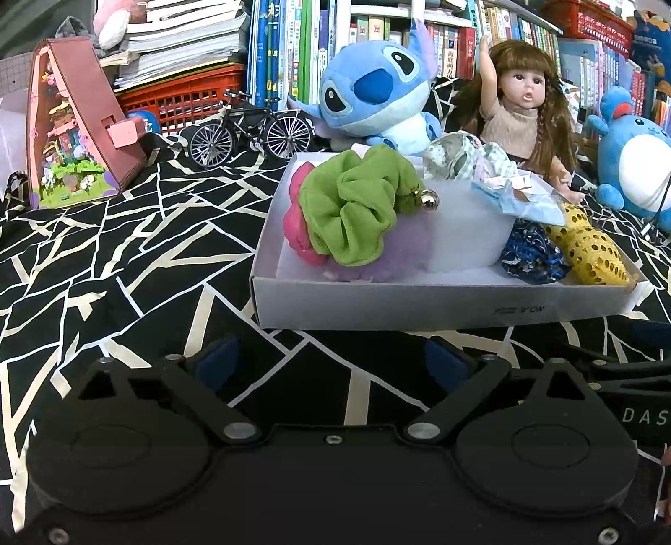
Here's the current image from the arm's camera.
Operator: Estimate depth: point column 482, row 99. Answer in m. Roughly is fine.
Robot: 0.37 meters
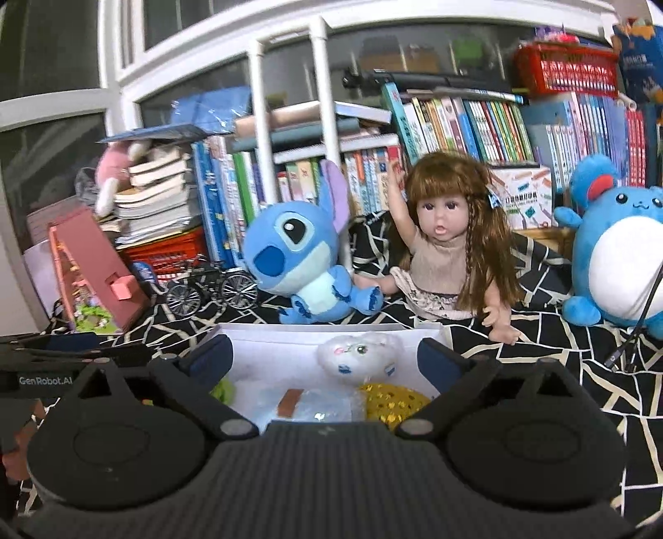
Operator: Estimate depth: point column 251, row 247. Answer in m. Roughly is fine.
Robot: 0.40 meters
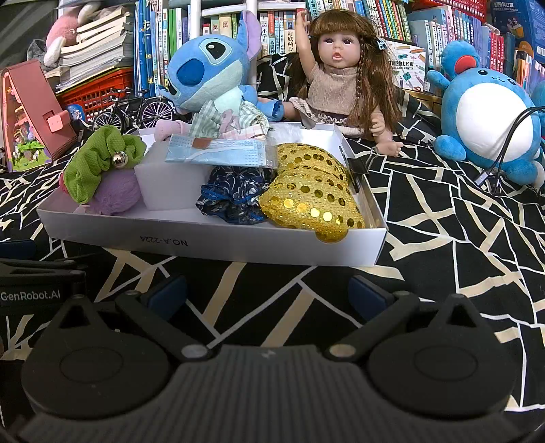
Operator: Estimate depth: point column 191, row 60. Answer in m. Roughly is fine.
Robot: 0.31 meters
